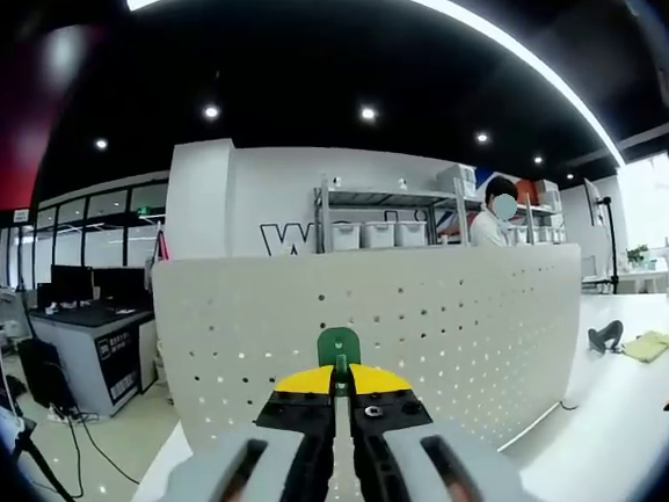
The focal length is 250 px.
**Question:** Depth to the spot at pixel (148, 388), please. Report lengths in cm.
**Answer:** 151.2 cm

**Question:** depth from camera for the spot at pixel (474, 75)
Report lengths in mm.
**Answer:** 1813 mm

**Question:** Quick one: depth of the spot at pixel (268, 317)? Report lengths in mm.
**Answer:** 207 mm

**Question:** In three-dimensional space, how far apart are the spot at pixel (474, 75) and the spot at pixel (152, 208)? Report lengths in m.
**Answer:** 4.393 m

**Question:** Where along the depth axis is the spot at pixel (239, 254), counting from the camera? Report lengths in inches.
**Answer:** 98.9 in

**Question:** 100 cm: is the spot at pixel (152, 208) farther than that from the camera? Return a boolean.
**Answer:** true

